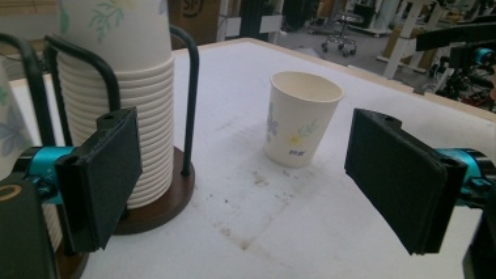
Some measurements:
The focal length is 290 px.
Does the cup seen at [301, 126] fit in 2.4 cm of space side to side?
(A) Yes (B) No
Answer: B
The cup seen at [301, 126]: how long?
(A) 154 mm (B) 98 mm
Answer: B
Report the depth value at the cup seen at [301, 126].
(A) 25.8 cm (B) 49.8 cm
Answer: A
